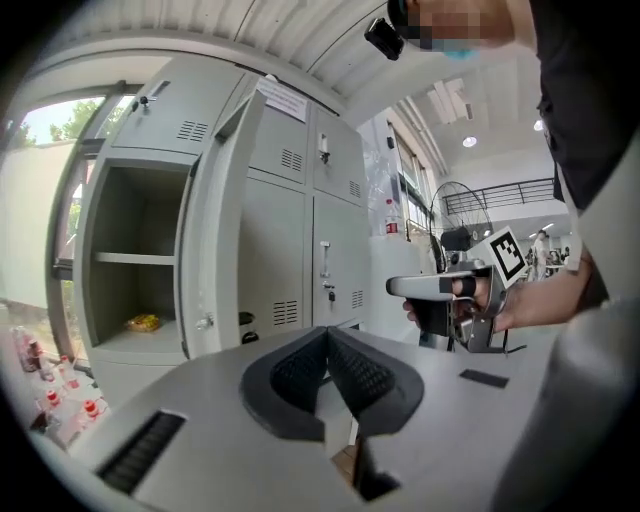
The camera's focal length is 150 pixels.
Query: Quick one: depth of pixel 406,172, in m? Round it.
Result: About 3.11 meters.
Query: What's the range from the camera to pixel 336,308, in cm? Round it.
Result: About 48 centimeters.
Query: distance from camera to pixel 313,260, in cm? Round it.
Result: Around 44 centimeters.
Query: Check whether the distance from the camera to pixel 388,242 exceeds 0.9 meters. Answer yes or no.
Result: No.
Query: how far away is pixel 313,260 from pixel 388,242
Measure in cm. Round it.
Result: Best guess: 36 centimeters.
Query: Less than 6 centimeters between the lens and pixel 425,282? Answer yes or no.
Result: No.
